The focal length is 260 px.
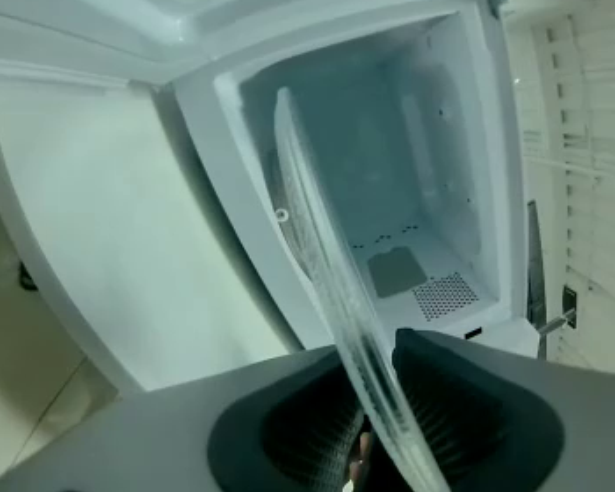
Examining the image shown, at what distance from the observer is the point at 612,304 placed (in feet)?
4.838

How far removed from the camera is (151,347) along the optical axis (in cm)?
13.0

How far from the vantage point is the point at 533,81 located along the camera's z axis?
1.478m

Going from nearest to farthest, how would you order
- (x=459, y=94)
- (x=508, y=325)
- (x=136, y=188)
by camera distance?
(x=136, y=188), (x=459, y=94), (x=508, y=325)

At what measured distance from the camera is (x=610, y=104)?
906 millimetres

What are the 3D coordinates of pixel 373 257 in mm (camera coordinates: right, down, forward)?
(105, 20, 422)

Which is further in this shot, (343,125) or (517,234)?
(343,125)

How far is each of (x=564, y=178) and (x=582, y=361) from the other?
2.415m

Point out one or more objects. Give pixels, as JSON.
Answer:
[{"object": "clear glass turntable plate", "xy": [336, 262]}]

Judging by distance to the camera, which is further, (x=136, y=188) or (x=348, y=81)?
(x=348, y=81)

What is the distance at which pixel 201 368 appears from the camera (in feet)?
0.519

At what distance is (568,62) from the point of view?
1089mm

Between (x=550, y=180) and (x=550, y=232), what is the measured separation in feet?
2.053

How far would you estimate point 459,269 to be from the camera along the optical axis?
311 millimetres

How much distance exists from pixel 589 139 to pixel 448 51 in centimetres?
241.4

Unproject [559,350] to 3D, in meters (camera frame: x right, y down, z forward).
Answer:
(3.319, 1.622, 2.543)

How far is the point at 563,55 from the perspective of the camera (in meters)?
1.103

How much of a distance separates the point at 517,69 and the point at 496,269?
8.945 feet
